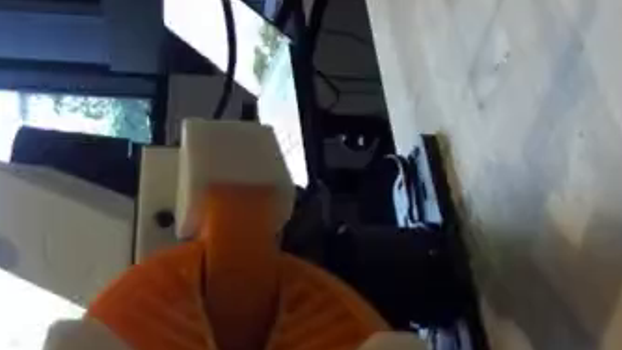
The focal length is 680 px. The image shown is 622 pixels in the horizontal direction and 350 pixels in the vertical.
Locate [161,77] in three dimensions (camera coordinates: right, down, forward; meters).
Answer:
(-0.627, -0.409, 2.815)

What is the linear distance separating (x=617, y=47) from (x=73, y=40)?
10.502 feet

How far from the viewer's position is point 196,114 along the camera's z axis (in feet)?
8.351

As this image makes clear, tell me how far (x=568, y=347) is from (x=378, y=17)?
15.81 inches

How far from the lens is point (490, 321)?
0.396 m

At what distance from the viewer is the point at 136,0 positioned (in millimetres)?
1891

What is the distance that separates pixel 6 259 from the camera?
1.031 feet

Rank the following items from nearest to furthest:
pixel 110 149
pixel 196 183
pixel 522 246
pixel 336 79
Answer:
pixel 196 183 < pixel 110 149 < pixel 522 246 < pixel 336 79

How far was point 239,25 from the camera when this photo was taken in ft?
3.366

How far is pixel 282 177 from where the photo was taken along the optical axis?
0.214m

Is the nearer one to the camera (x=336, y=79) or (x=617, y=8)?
(x=617, y=8)

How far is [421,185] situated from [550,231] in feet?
0.484

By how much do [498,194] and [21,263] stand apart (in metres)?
0.260

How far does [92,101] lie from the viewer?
10.108 ft

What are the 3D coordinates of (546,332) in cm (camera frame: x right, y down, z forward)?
(11.2, 7.6, 34.0)

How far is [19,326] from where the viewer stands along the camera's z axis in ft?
8.049

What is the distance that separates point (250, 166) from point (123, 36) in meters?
1.943

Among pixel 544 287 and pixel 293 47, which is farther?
pixel 293 47

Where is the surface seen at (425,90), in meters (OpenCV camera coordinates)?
(0.082, -0.062, 0.519)

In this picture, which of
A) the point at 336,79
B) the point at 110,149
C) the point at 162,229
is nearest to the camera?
the point at 162,229

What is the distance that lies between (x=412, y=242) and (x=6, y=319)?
2.416 m

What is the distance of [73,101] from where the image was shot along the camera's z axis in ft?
10.044

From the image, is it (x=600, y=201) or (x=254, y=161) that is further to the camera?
(x=600, y=201)
